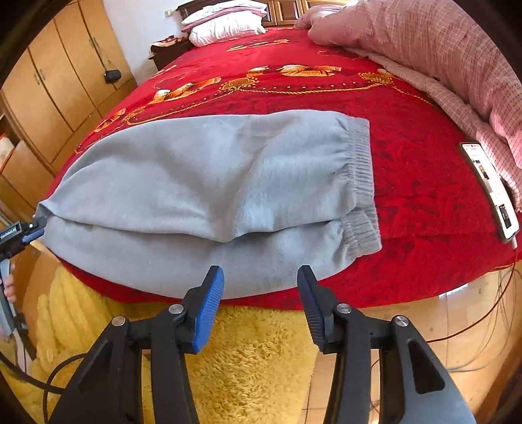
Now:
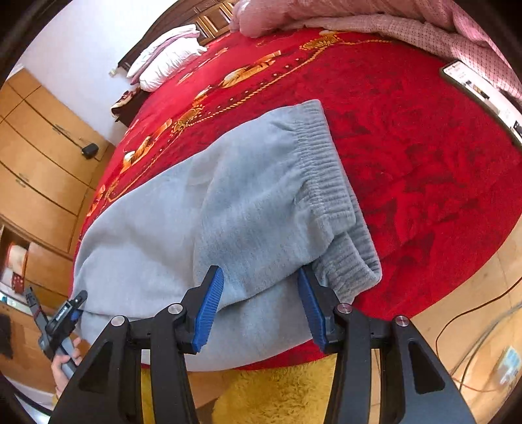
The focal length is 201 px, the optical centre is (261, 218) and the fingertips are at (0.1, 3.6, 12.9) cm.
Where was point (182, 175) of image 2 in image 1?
[237, 125]
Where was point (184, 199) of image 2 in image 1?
[235, 142]
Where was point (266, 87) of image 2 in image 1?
[322, 92]
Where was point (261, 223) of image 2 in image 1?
[307, 177]
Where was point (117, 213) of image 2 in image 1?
[149, 133]
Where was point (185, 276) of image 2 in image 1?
[215, 204]
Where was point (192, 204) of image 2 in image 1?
[242, 148]
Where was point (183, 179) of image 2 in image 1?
[236, 128]
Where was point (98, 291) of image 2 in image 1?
[91, 199]
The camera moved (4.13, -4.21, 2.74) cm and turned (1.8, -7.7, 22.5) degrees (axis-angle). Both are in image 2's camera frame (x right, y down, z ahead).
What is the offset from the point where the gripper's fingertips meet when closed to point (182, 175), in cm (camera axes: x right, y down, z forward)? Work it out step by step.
Same point in image 1: (237, 125)
Lens distortion: small
Corrected for the turn = (237, 125) rotated by (-1.8, 7.7, -22.5) degrees = (232, 145)
Disparity in x = 232 − 182 = 50 px
Pixels from centre = 232 − 261 = -29 px
Depth = (focal length × move right − pixels from centre × move ahead) ÷ disparity = (201 × 4.13 − (-29) × 2.74) ÷ 50 = (830.13 − (-79.46)) ÷ 50 = 909.59 ÷ 50 = 18.2 cm
Right of the camera ≈ -7.6 cm
Down from the camera ≈ -4.2 cm
From the fingertips = (right, down, depth) − fingertips = (-7.6, -4.2, 18.2) − (0.1, 3.6, 12.9) = (-7.7, -7.8, 5.3) cm
Between the fingers? no
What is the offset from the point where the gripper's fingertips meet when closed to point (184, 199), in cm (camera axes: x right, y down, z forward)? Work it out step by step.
Same point in image 1: (235, 142)
Lens distortion: small
Corrected for the turn = (235, 142) rotated by (-1.8, 7.7, -22.5) degrees = (237, 160)
Disparity in x = 237 − 184 = 53 px
Pixels from centre = 237 − 261 = -24 px
Depth = (focal length × move right − pixels from centre × move ahead) ÷ disparity = (201 × 4.13 − (-24) × 2.74) ÷ 53 = (830.13 − (-65.76)) ÷ 53 = 895.89 ÷ 53 = 16.9 cm
Right of the camera ≈ -6.8 cm
Down from the camera ≈ -1.7 cm
From the fingertips = (right, down, depth) − fingertips = (-6.8, -1.7, 16.9) − (0.1, 3.6, 12.9) = (-6.9, -5.3, 4.0) cm
Between the fingers? no
